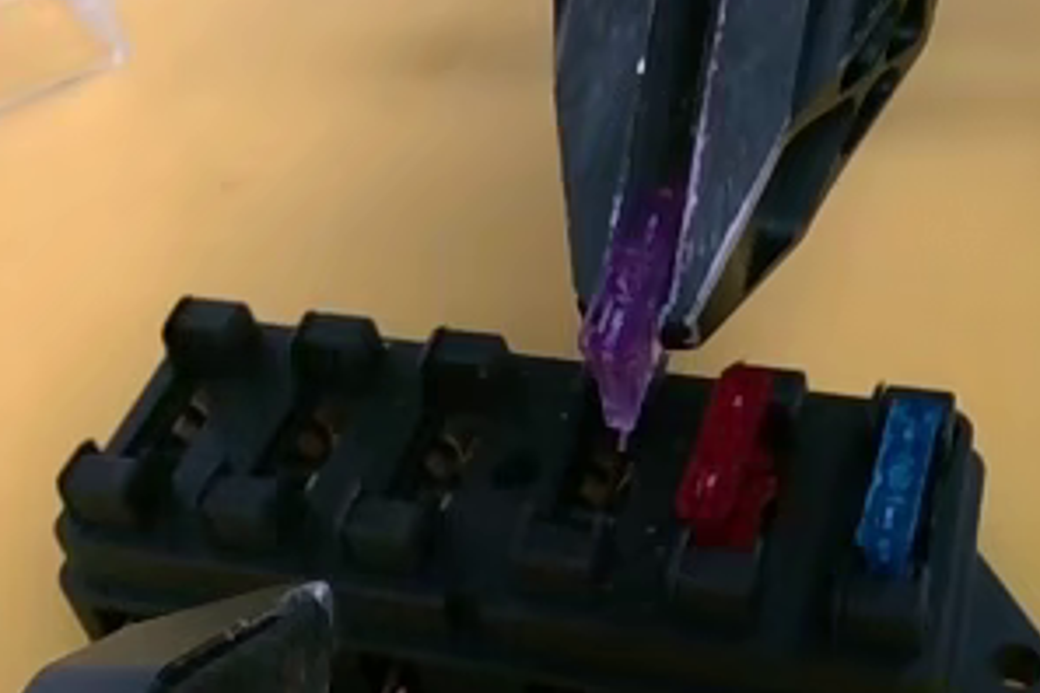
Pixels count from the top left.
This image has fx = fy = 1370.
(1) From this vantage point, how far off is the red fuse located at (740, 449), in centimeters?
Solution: 13.1 cm.
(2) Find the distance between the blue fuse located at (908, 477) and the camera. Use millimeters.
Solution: 126 mm.
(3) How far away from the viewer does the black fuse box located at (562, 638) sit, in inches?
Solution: 5.1 in.
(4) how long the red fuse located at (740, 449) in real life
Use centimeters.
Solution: 1.9 cm.
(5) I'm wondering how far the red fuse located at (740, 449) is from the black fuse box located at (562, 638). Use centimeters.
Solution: 2.5 cm.
